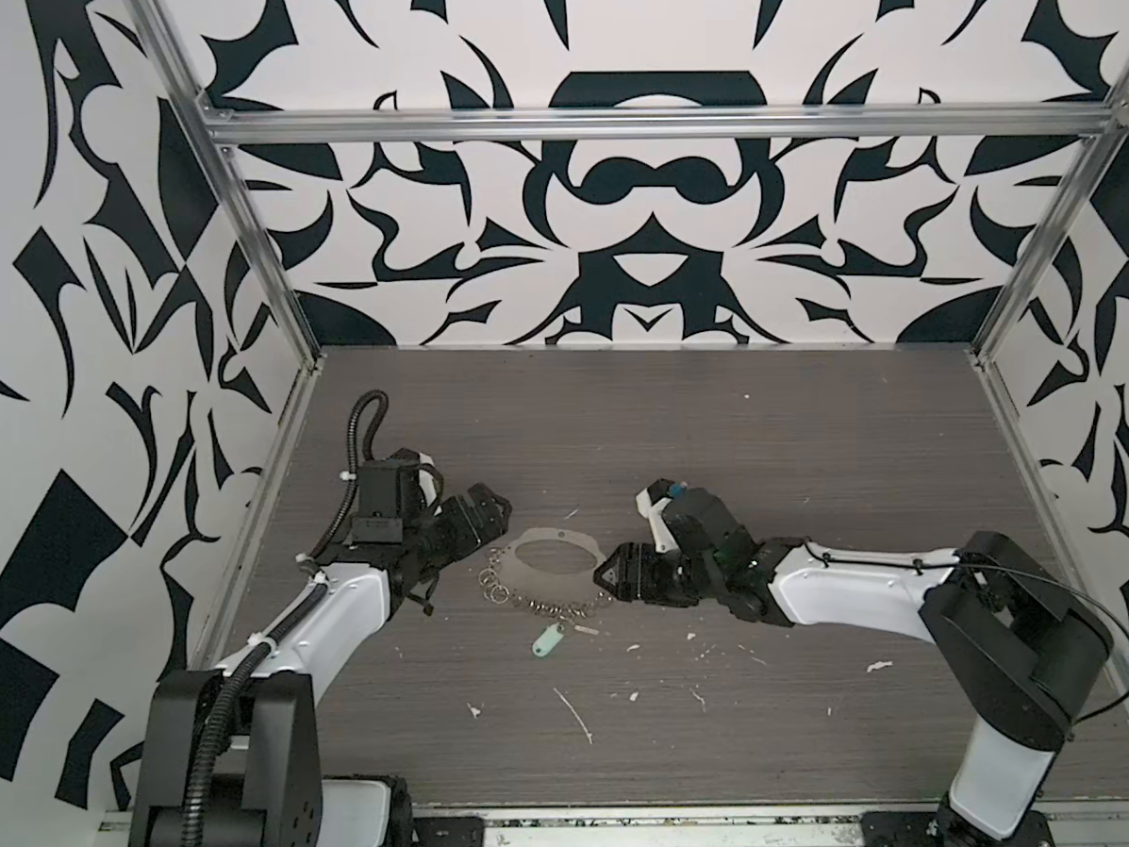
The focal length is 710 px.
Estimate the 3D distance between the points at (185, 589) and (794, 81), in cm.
103.3
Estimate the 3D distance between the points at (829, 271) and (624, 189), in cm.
36.8
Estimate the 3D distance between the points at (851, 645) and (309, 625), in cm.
65.7
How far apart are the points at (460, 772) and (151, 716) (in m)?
0.455
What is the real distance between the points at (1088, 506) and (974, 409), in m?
0.237
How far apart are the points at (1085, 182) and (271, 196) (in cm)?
117.0
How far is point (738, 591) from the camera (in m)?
0.696
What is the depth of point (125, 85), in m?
0.816
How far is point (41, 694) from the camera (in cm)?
69.8
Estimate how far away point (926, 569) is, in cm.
54.3
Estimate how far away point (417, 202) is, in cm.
105.2
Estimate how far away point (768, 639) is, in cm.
90.9
